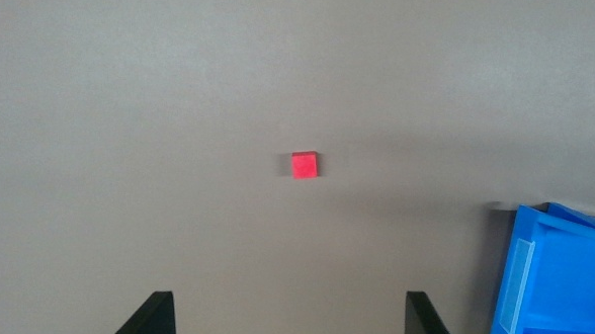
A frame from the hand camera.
1. Can you tell me the distance from the gripper's fingers to the red cube at pixel x=305, y=160?
A. 42.2 centimetres B. 17.0 centimetres C. 26.8 centimetres
A
